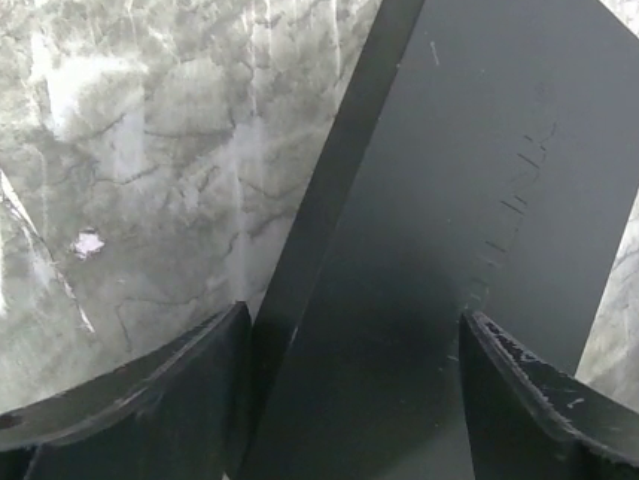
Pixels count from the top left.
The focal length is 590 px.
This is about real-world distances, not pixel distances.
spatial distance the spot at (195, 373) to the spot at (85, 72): 7.3 cm
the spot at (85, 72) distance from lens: 13.5 cm
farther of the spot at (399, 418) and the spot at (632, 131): The spot at (632, 131)
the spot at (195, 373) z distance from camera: 11.3 cm
